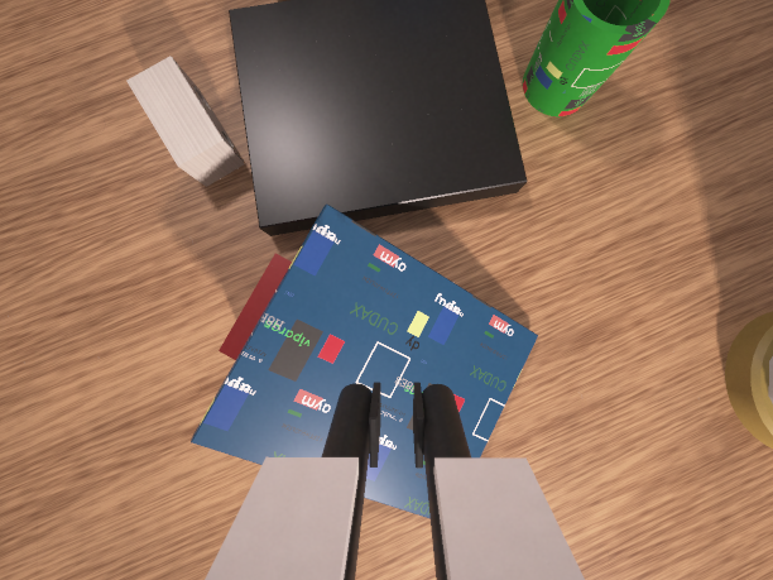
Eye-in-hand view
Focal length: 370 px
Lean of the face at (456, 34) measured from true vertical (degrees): 90
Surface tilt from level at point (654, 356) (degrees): 0
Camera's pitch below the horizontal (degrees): 85
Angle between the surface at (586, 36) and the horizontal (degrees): 90
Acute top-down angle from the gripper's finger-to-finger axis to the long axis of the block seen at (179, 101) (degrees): 57
